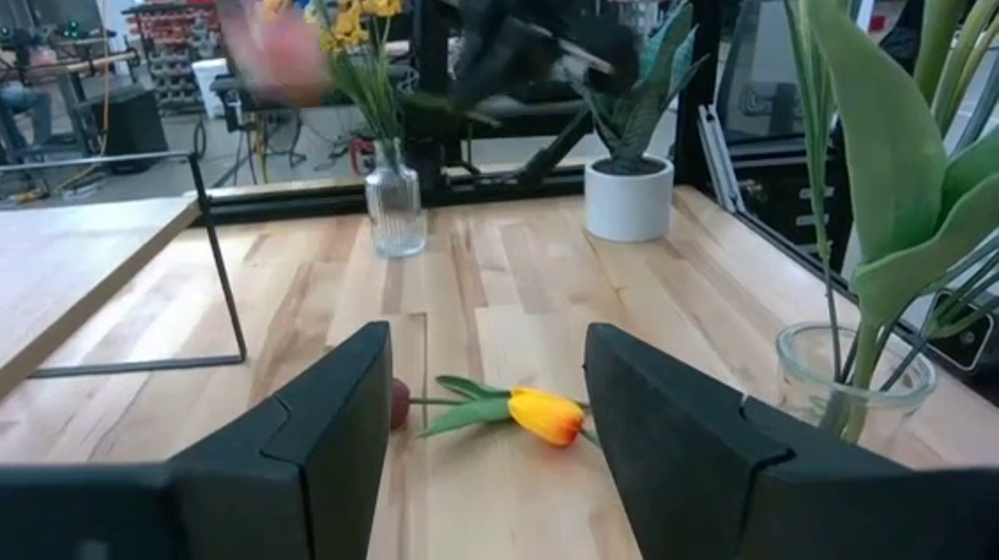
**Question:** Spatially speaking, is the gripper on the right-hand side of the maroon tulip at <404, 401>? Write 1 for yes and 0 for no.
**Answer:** 1

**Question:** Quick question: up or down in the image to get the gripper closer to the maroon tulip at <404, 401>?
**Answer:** Down.

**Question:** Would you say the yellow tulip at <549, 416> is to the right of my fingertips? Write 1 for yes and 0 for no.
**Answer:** 1

